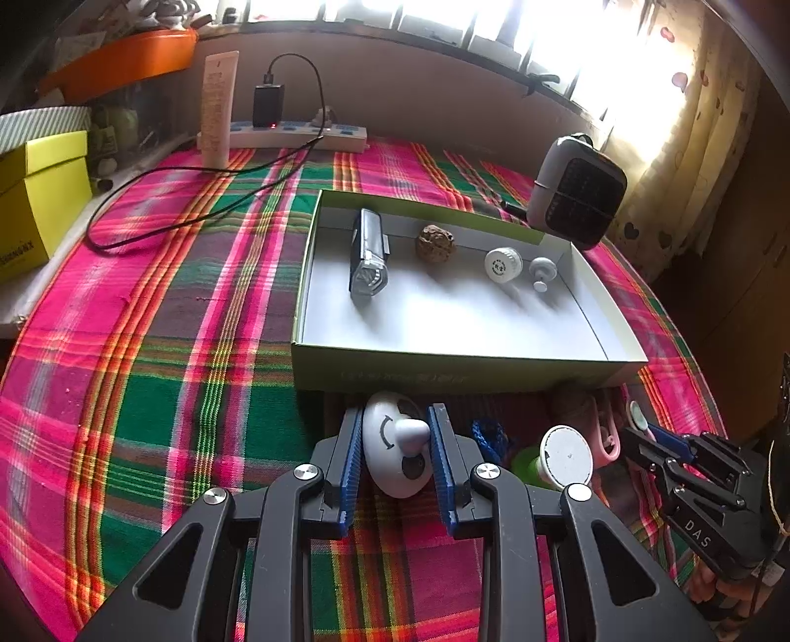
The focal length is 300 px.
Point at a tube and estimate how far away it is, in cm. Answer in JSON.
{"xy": [220, 130], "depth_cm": 23.6}
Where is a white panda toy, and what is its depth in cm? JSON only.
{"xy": [396, 440], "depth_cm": 10.7}
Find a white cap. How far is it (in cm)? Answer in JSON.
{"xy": [503, 261], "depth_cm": 21.9}
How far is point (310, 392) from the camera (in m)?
0.142
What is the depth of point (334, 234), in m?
0.223
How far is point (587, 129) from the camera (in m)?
0.505
